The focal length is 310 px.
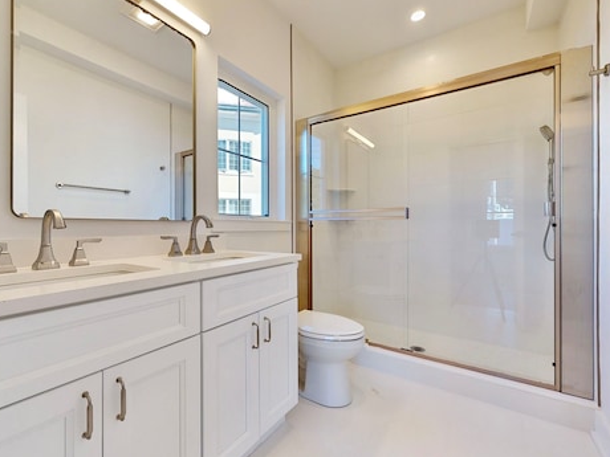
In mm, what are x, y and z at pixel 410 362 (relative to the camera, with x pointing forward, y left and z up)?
(2028, -642, -834)

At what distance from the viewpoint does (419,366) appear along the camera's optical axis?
1.99 metres

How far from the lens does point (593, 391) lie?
160cm

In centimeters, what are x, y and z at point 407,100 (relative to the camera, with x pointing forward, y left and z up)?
(222, -69, 89)

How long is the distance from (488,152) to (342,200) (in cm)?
113

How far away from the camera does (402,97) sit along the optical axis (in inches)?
87.8

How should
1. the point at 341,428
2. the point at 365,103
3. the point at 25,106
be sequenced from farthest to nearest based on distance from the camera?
the point at 365,103 → the point at 341,428 → the point at 25,106

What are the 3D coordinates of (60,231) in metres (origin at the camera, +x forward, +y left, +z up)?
(1.06, 0.90, -0.01)

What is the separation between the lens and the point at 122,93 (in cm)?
128

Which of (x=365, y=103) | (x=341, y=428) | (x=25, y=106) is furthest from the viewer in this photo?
(x=365, y=103)

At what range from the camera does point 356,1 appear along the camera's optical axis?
2164 millimetres

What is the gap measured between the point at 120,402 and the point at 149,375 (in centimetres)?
9

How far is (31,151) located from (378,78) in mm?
2681

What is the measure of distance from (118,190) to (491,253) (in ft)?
8.26

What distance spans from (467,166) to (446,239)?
1.92 feet

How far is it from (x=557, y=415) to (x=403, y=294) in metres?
1.20

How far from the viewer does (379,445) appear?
142 cm

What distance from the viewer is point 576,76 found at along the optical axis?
1650 millimetres

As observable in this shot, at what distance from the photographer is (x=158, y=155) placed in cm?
143

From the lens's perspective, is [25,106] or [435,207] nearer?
[25,106]

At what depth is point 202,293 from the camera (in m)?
1.01

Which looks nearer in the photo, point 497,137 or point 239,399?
point 239,399
